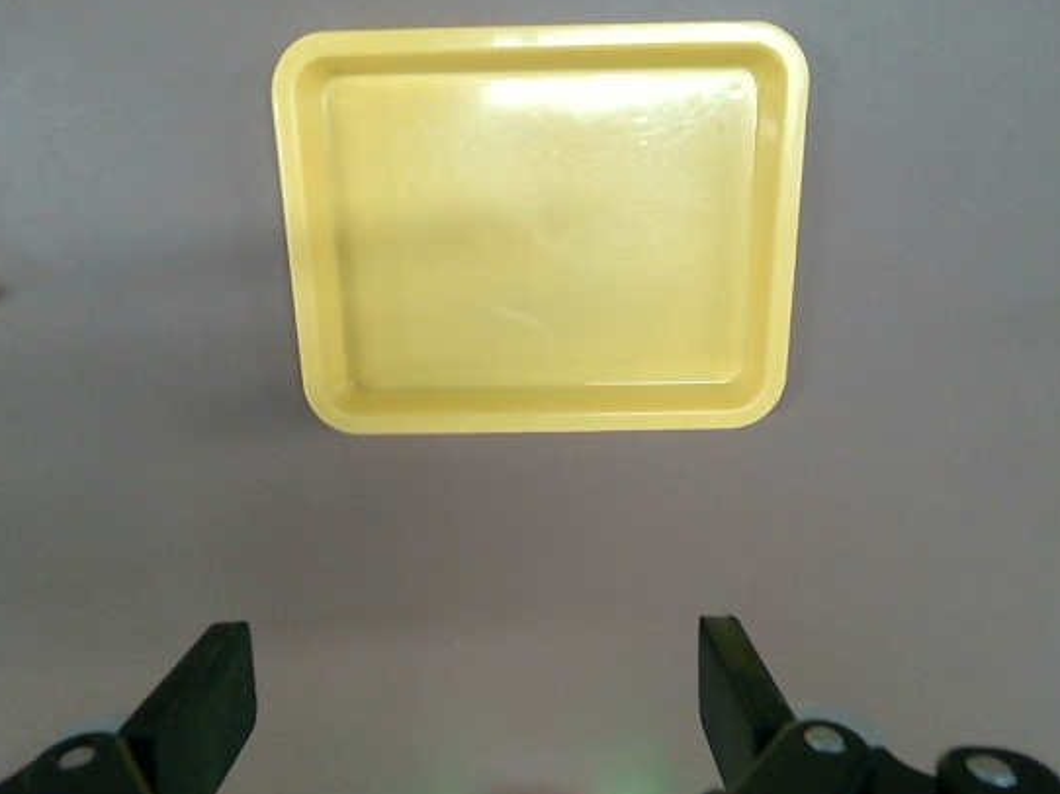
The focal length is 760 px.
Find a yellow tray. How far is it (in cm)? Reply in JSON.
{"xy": [542, 218], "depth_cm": 51.2}
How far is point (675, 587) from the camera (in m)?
0.59
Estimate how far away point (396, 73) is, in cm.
48.6
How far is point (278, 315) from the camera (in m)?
0.54
